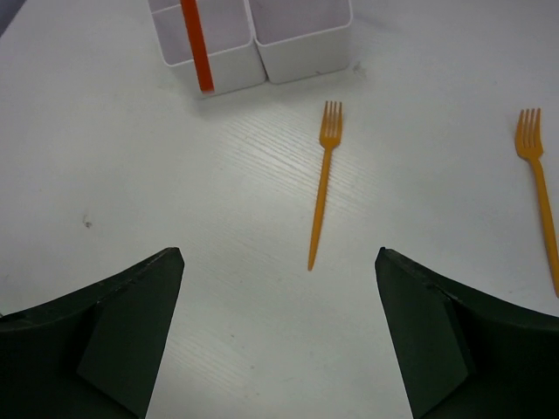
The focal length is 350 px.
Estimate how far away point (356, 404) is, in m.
0.313
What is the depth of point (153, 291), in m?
0.117
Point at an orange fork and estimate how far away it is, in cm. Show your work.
Position in the image: (321, 196)
Opposite edges: (318, 246), (334, 101)
Size in pixels = sqrt((334 - 318)^2 + (246 - 101)^2) = 146 px
True size ≈ 15.9 cm
Distance from the camera = focal length * true size / size in pixels = 350 * 15.9 / 146 = 38.1 cm
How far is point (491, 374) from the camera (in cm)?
6.7
